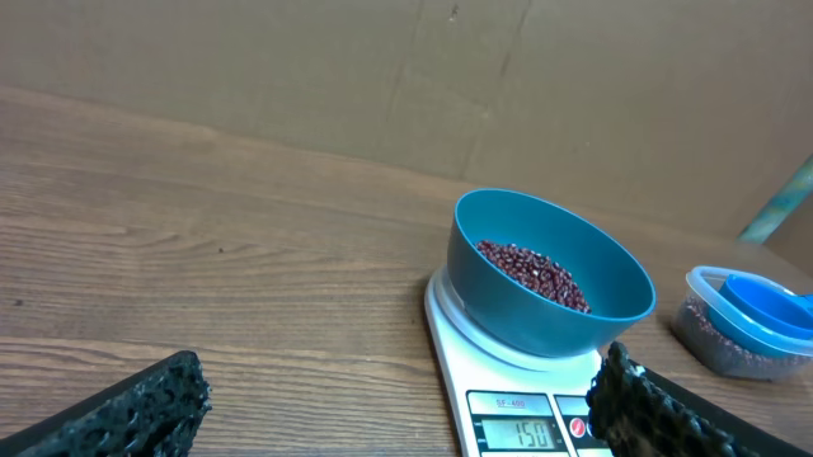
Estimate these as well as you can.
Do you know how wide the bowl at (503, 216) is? 13.7cm
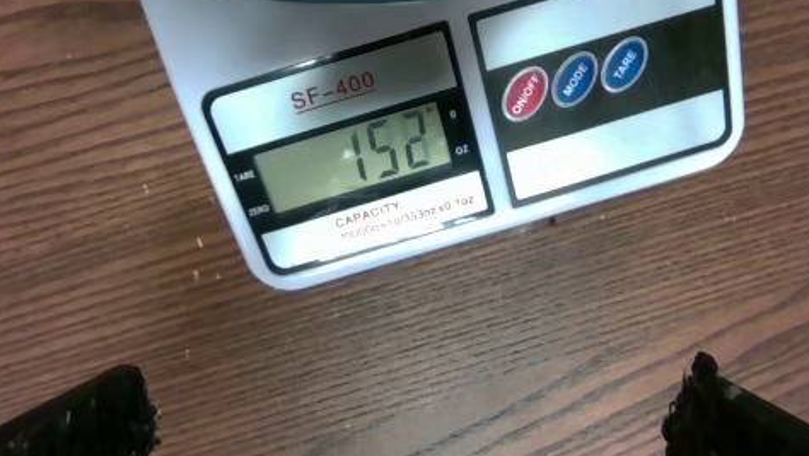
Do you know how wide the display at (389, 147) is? 1.7cm
